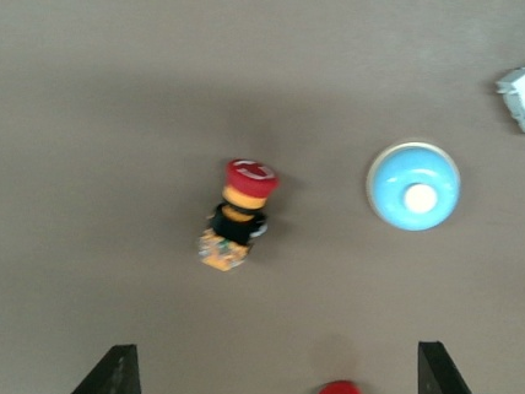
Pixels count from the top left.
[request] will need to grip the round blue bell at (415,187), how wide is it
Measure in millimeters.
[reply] 62 millimeters
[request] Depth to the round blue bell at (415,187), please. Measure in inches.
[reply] 12.3 inches
